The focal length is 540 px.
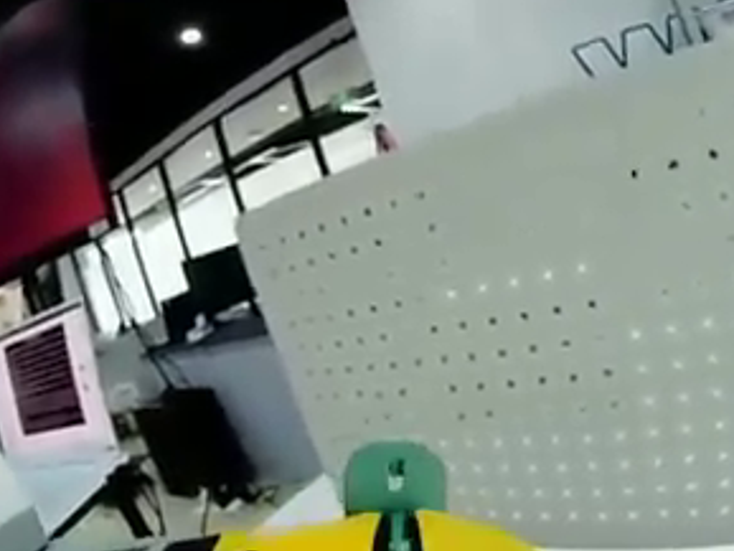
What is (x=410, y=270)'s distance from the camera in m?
0.417

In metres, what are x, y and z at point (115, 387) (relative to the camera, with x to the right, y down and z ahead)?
(-2.190, 0.971, 4.242)

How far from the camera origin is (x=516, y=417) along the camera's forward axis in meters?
0.396

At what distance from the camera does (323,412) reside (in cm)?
52.7

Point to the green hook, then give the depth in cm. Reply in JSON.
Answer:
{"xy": [392, 481], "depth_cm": 12.7}

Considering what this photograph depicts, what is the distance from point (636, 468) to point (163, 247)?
5733 millimetres

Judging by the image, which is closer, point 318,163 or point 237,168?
point 318,163

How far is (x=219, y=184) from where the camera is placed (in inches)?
192.21

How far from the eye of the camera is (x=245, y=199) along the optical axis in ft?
15.528

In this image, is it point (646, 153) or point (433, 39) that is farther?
point (433, 39)

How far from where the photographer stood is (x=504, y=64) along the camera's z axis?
100.98 inches

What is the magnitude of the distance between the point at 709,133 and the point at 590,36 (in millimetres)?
2506

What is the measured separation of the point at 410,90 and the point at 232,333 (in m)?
1.570

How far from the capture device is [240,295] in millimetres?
2900

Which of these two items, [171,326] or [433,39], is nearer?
[433,39]

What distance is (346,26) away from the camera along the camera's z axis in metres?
3.704

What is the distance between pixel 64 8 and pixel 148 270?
5557mm

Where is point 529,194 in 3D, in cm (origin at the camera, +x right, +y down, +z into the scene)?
(10.7, -5.4, 34.2)
